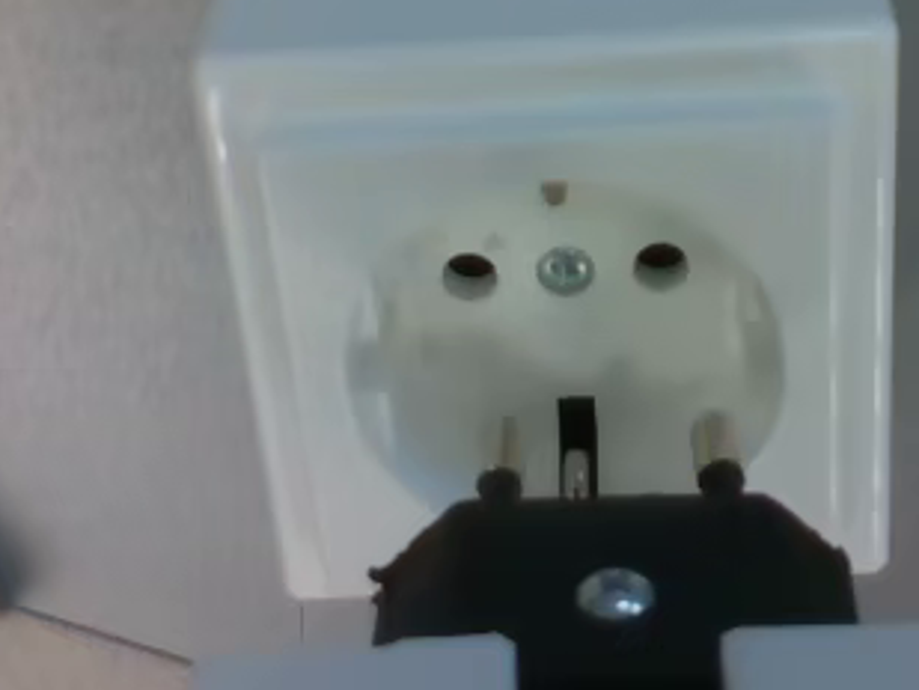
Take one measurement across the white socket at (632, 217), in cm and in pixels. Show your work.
True span ≈ 5.9 cm
Edges: (226, 238), (891, 204)
Span in the image = sqrt((891 - 226)^2 + (238 - 204)^2) = 666 px
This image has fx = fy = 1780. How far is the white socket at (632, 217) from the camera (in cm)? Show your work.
Distance = focal length * true span / span in the image = 1780 * 5.9 / 666 = 15.8 cm
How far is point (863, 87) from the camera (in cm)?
15.4
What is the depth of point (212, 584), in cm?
24.4
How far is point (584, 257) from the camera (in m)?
0.178
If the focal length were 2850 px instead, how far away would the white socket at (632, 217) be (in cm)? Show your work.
Distance = focal length * true span / span in the image = 2850 * 5.9 / 666 = 25.2 cm
